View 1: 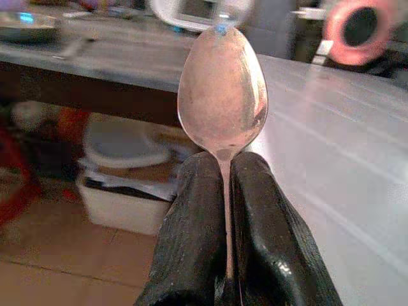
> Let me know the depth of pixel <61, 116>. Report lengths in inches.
38.0 inches.
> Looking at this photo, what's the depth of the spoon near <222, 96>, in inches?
4.8 inches.
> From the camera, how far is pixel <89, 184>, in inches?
33.2 inches.
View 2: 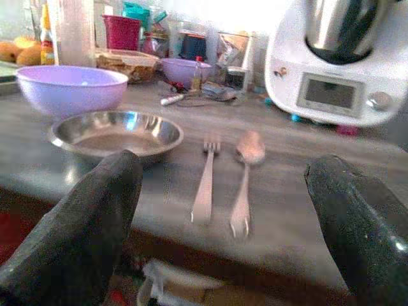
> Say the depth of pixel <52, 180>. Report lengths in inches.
9.1 inches.
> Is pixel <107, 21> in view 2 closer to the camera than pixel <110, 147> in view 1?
Yes.
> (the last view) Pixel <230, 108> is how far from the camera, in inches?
21.9 inches.
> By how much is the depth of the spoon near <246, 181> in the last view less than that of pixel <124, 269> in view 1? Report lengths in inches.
21.5 inches.
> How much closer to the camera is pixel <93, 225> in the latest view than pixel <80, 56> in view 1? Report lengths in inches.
13.3 inches.
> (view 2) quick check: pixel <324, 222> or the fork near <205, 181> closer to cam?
Pixel <324, 222>.
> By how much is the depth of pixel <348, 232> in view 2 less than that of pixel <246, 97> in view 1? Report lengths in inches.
1.9 inches.
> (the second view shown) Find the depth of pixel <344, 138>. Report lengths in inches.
19.5 inches.
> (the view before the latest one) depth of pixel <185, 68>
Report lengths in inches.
4.9 inches.
